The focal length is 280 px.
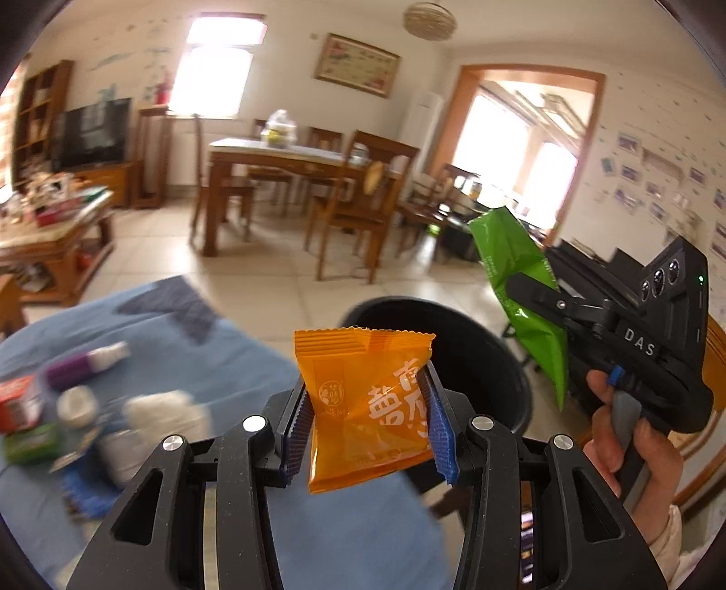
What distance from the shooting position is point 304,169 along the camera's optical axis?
1573 mm

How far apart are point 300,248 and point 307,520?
6.909 ft

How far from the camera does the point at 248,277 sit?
162.3cm

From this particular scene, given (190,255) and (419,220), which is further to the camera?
(419,220)

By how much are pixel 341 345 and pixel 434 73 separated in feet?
13.31

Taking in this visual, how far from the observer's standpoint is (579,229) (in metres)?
1.59

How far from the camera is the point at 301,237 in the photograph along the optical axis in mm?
2307

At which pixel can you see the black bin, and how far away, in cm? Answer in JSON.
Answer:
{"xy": [499, 363], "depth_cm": 38.9}

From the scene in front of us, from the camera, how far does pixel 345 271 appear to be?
201.1cm

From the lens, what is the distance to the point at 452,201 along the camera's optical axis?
2.41 m

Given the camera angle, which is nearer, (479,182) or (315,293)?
(315,293)

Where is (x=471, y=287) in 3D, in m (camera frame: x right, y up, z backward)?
(0.986, 0.151, -2.461)

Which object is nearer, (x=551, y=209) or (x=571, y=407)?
(x=571, y=407)

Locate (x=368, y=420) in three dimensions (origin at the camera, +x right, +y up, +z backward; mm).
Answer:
(1, -46, -106)

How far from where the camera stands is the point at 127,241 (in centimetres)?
155.5

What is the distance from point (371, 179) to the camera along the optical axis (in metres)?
1.53

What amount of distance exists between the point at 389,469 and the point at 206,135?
3.41 meters

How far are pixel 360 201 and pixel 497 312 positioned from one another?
1434 millimetres
